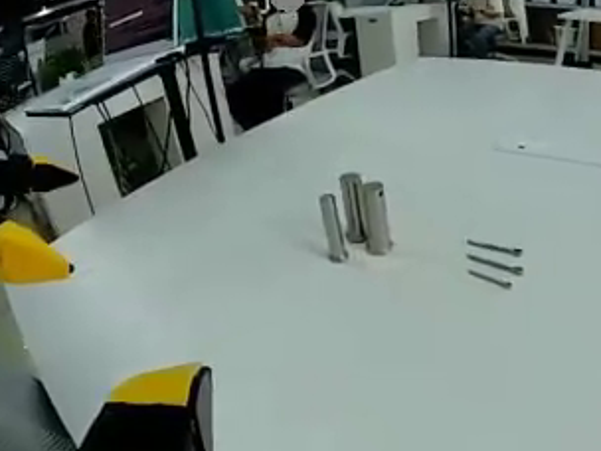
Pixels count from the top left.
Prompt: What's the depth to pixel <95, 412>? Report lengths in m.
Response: 0.269 meters

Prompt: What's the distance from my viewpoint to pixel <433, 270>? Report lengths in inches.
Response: 13.3 inches

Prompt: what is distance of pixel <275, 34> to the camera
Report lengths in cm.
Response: 249.1 centimeters

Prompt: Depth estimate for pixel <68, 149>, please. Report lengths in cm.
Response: 184.8 centimeters

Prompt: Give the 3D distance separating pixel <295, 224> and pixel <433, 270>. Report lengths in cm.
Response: 16.3 centimeters

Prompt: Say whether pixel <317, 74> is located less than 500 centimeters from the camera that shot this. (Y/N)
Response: Y

